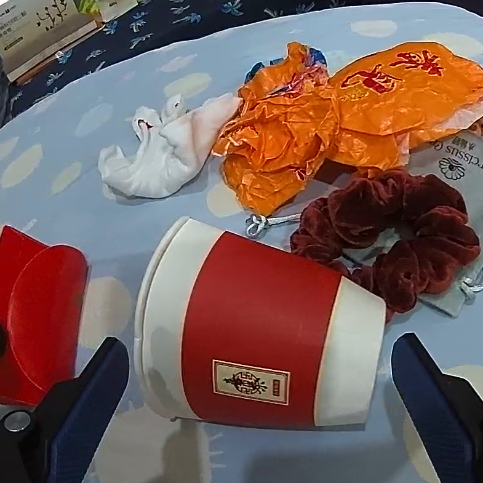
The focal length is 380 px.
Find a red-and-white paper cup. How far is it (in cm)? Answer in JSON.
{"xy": [256, 335], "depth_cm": 12.5}
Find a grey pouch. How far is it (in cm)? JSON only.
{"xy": [479, 168], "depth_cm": 17.2}
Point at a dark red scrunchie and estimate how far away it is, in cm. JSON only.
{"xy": [352, 215], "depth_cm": 16.5}
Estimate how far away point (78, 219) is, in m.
0.26
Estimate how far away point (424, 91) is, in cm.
17.5
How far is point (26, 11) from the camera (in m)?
0.61
